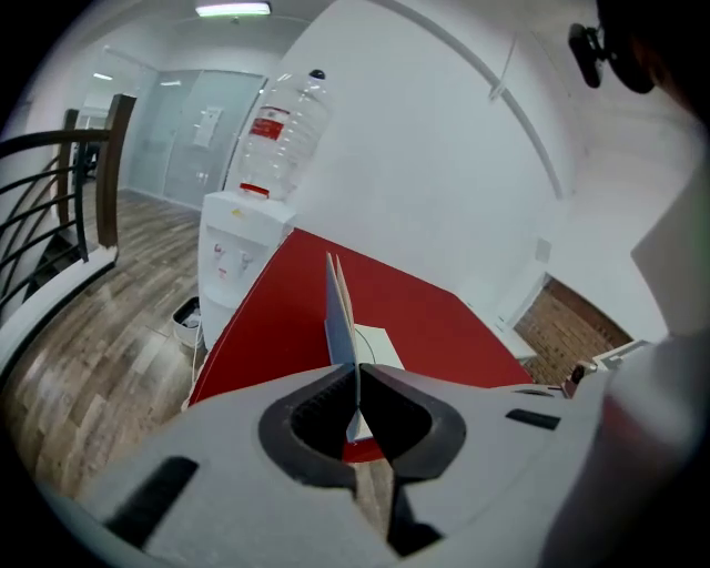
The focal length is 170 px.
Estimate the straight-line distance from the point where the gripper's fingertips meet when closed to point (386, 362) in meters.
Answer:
0.212

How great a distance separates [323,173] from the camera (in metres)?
0.668

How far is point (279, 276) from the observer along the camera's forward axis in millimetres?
388

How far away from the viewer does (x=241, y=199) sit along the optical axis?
1.527ft

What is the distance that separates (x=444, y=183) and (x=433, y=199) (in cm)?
10.9

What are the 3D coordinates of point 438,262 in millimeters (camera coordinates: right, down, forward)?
(534, -133, 997)

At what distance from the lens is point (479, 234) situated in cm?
93.8

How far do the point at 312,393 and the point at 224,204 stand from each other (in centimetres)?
61.8

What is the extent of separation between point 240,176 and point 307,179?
300 mm

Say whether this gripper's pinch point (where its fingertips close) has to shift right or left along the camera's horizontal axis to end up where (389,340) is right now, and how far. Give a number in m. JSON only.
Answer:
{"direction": "right", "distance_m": 0.074}

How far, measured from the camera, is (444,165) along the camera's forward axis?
709 mm

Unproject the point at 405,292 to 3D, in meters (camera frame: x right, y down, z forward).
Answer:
(0.218, 0.039, 0.702)

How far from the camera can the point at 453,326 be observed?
24.85 inches

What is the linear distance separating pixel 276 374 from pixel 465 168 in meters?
1.171

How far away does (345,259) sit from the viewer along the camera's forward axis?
714mm

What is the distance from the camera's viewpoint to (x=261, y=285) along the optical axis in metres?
0.332

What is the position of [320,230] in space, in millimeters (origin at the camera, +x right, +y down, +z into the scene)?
(-173, -264, 802)

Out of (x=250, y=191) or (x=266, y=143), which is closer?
(x=266, y=143)

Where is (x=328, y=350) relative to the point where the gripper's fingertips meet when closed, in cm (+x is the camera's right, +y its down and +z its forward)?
(-5.3, 6.2, 16.6)

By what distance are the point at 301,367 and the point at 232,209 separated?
1.727 feet

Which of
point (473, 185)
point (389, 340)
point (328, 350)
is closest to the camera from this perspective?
point (328, 350)

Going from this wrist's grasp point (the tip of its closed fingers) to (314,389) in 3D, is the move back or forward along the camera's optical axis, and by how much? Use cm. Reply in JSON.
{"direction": "back", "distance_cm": 3.9}

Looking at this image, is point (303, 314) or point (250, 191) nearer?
point (303, 314)

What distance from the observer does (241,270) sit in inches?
21.86

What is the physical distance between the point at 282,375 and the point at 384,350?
20.0cm

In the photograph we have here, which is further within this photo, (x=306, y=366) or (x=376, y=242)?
(x=376, y=242)

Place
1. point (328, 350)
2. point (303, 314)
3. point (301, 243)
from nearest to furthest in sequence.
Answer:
1. point (328, 350)
2. point (303, 314)
3. point (301, 243)
